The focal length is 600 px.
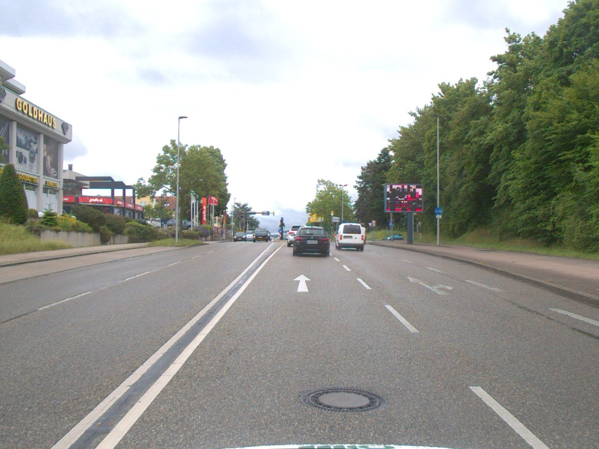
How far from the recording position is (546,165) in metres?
35.9

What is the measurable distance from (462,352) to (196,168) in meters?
47.0

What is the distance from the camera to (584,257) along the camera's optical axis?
85.6 feet

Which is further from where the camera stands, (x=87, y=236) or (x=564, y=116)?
(x=87, y=236)

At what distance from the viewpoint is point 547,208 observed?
34426mm

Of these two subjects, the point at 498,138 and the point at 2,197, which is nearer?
the point at 2,197

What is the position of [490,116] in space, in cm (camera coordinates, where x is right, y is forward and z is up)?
(1528, 4785, 825)

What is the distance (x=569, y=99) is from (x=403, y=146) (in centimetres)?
3809

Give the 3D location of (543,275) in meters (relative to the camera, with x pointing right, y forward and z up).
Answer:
(7.50, 18.43, -1.49)

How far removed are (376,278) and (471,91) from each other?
45.9 m

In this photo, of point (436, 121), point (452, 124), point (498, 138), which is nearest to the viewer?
point (498, 138)

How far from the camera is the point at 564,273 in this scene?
18.6m

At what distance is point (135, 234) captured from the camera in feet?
199

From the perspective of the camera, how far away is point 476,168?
46135 mm

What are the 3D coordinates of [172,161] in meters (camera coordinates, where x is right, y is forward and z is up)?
(-10.92, 52.43, 5.16)

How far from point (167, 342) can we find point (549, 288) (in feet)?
37.3

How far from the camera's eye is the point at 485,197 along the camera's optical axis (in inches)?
2088

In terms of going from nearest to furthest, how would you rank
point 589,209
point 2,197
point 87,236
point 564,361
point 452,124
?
point 564,361, point 589,209, point 2,197, point 87,236, point 452,124

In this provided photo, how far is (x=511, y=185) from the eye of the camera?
3760 cm

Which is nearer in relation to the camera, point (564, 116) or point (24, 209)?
point (564, 116)

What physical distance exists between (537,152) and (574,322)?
27.3m

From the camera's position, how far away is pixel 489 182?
46.1 m

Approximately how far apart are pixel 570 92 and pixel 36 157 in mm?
41353
